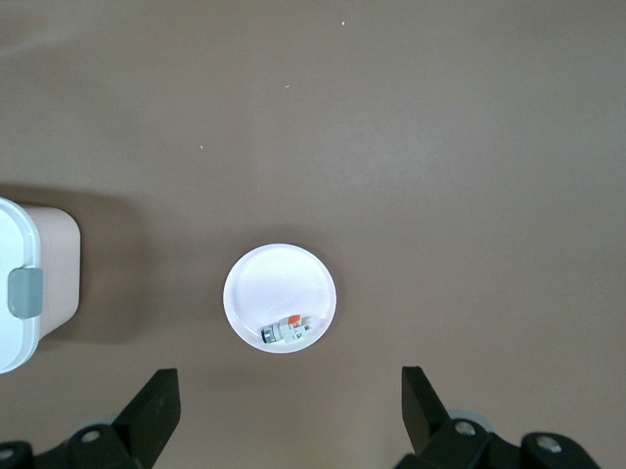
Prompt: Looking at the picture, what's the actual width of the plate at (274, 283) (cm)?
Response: about 18.5 centimetres

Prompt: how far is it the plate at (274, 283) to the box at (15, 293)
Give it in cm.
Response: about 34.8 centimetres

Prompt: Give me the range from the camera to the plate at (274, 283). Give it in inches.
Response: about 24.7 inches

